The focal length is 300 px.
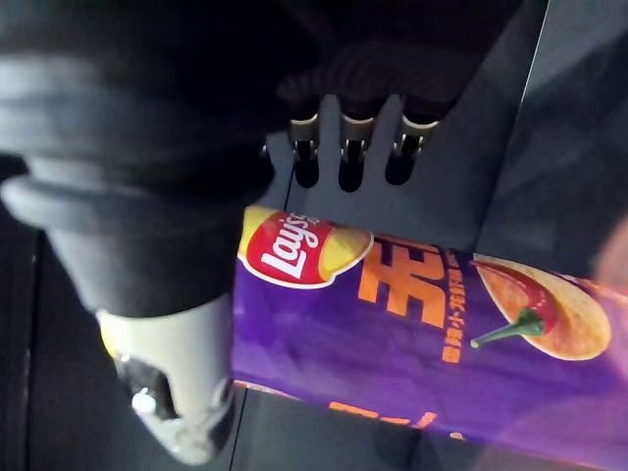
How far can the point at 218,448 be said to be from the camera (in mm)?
83

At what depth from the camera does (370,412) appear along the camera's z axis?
3.49 inches

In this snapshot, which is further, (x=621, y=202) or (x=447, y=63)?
(x=621, y=202)

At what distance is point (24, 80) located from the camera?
0.04 metres

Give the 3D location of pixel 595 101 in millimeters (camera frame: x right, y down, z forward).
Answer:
(203, -102, 204)

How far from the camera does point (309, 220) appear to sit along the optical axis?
11.0 centimetres

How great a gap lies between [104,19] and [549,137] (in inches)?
12.05

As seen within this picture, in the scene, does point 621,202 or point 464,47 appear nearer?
point 464,47

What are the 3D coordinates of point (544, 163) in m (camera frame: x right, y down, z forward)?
(0.192, -0.067, 0.238)

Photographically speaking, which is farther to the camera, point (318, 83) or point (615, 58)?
point (615, 58)

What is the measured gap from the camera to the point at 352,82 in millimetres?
69

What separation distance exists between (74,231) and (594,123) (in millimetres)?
293

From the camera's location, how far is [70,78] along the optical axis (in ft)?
0.12

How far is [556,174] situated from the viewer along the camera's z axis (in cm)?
22.4

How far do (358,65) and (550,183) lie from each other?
24.1 centimetres

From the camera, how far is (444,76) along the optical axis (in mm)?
74
